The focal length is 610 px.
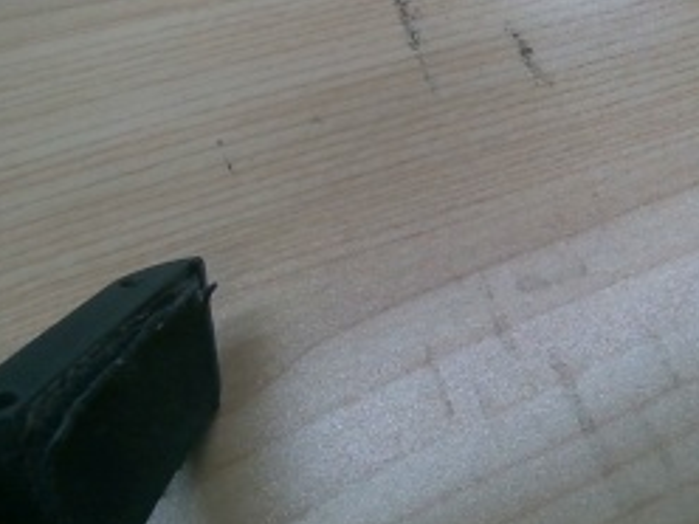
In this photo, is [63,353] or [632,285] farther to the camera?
[632,285]

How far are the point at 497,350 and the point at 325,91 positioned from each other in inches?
2.47

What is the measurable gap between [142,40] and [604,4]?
0.329 feet

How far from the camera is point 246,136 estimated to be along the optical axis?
123 millimetres

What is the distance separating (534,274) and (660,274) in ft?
0.07

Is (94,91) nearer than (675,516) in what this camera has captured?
No

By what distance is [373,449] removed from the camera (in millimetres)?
95

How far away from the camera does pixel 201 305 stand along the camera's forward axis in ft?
0.28

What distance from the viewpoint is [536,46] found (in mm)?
123

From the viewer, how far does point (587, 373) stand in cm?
9.4

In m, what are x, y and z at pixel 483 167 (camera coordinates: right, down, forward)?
(0.025, -0.018, 0.112)

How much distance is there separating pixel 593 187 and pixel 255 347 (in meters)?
0.07

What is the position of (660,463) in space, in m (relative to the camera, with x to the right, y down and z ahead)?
(0.047, 0.030, 0.086)

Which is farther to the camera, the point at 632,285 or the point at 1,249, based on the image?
the point at 1,249

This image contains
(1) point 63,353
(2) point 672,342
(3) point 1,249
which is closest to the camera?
(1) point 63,353

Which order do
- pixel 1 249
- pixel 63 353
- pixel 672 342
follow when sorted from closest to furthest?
pixel 63 353
pixel 672 342
pixel 1 249

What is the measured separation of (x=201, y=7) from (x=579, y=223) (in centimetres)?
9.5

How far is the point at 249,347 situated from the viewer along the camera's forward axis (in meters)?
0.10

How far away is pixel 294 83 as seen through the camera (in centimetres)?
12.7

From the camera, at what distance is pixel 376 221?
0.11 m

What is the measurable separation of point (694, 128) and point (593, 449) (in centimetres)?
6.5

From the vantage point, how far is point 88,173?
12.4cm

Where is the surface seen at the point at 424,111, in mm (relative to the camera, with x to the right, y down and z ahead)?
(15, -30, 120)
